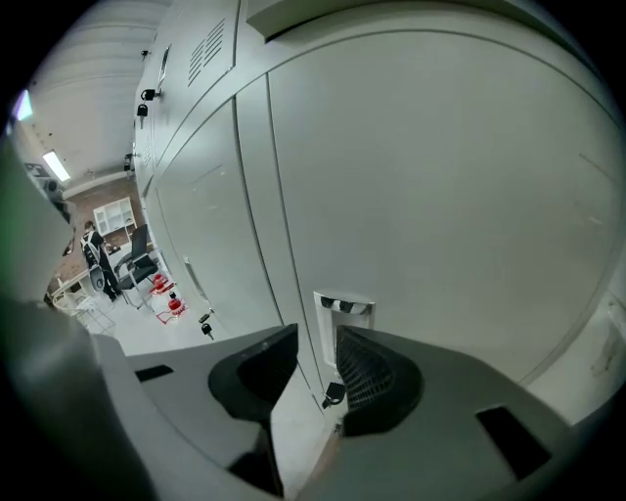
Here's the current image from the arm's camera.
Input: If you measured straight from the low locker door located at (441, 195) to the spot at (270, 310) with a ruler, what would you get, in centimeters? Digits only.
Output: 20
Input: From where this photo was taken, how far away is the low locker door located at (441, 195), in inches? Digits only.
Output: 3
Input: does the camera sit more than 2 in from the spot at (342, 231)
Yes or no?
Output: Yes.
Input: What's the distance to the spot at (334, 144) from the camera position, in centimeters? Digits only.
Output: 8
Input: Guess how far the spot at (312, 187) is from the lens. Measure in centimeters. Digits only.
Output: 10
